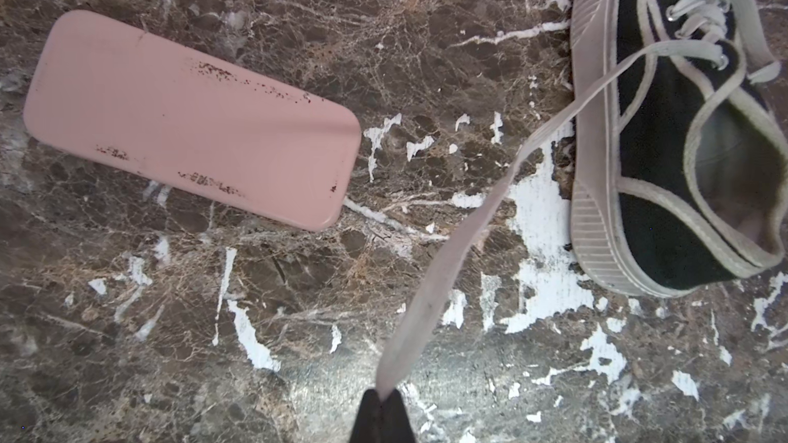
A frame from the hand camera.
If the goal is to get the pink case seen at column 136, row 103 farther from the photo's vertical midline, should I tap its left or right side? Answer: Right
Pulling the shoe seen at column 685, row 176 toward the side edge of the photo it's farthest from: right or left? Answer: Left
